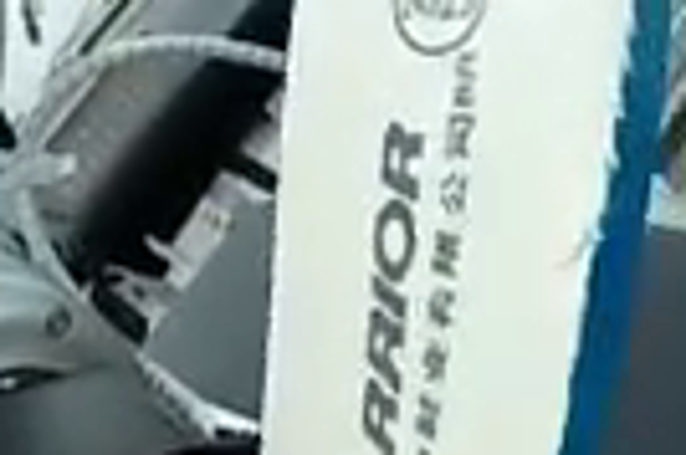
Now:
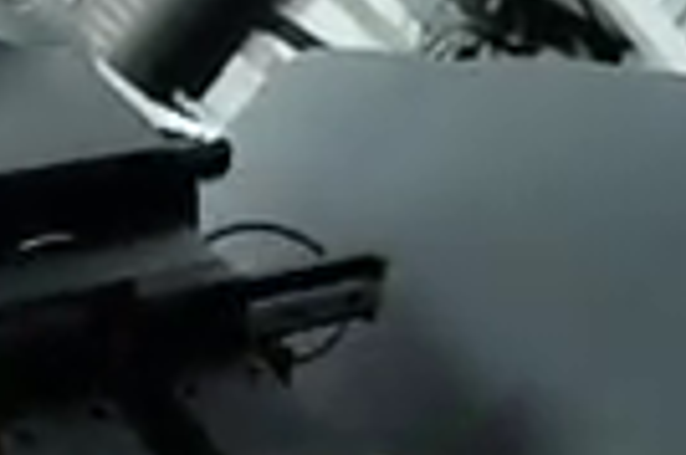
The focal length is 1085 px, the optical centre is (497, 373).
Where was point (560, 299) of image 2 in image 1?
hidden
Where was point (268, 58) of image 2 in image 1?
[235, 199]
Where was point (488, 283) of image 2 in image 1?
hidden
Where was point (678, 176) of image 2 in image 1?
hidden
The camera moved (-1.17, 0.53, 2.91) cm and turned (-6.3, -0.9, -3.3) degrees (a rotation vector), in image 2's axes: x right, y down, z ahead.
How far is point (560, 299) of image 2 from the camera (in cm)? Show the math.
Match in image 1: hidden, so can't triangulate
Depth ≈ 30.5 cm
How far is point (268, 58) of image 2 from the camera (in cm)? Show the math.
Match in image 1: (235, 199)
Lens distortion: too large to triangulate
Depth ≈ 128.8 cm
